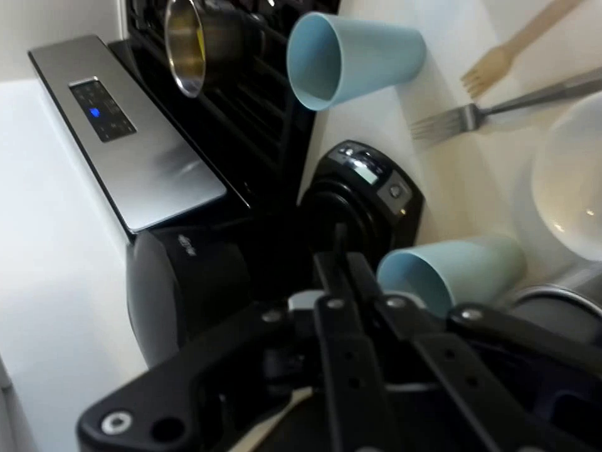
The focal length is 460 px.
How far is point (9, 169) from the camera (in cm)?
107.8
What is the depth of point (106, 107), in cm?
110.0
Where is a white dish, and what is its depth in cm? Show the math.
Position in the image: (574, 182)
Edges: (592, 95), (592, 260)
Size in the image = 260 − 95 = 165 px
Physical size ≈ 12.6 cm
Distance = focal length × physical size / size in the image = 460 × 12.6 / 165 = 35.1 cm
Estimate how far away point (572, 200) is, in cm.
37.7
